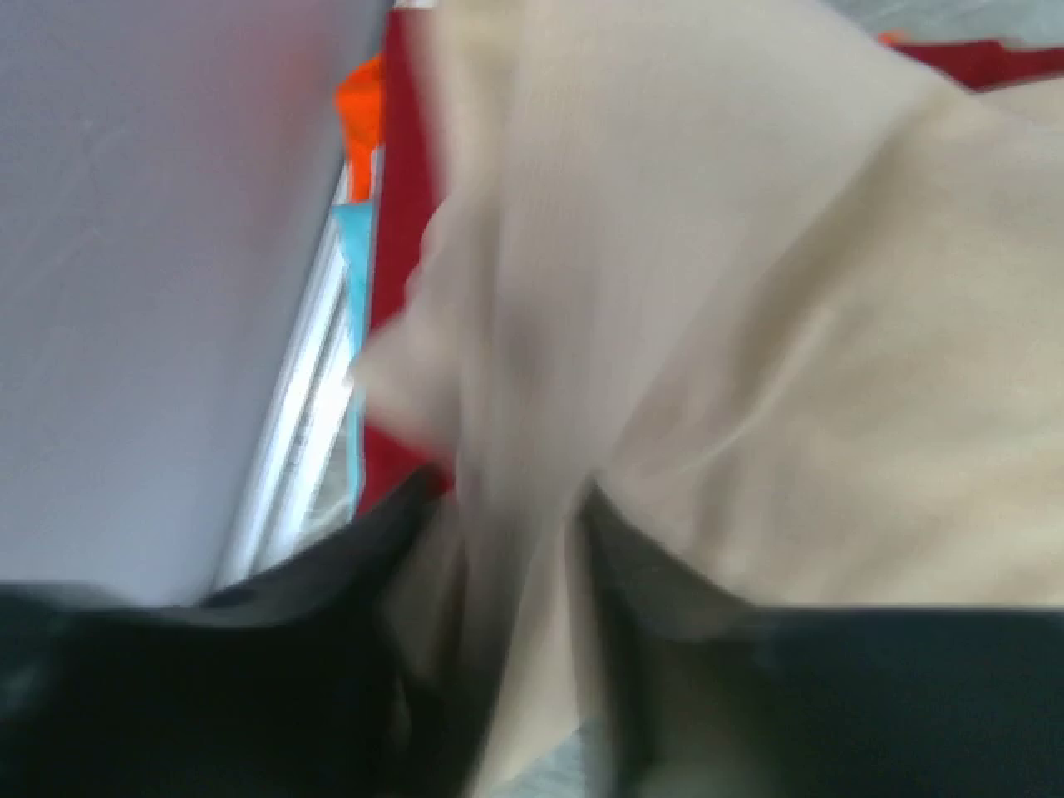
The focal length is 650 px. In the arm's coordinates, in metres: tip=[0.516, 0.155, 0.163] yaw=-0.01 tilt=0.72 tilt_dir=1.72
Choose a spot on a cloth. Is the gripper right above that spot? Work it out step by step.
Cloth: pixel (800, 358)
Going straight down, the gripper lands at: (503, 480)
Error right in the picture ≈ 0.076 m
Error up in the picture ≈ 0.026 m
Picture right, in the arm's axes = (cos(yaw), sin(yaw)) = (cos(-0.01), sin(-0.01)) = (1.000, -0.010)
Picture up, in the arm's axes = (-sin(yaw), cos(yaw)) = (0.010, 1.000)
Move = error right * picture right + error up * picture up = 0.076 * (1.000, -0.010) + 0.026 * (0.010, 1.000) = (0.076, 0.025) m
New position = tip + move = (0.516, 0.155) + (0.076, 0.025) = (0.592, 0.180) m
Distance to move = sqrt(0.076^2 + 0.025^2) = 0.080 m
Lined up (within 0.02 m)? 0.080 >= 0.02, so no
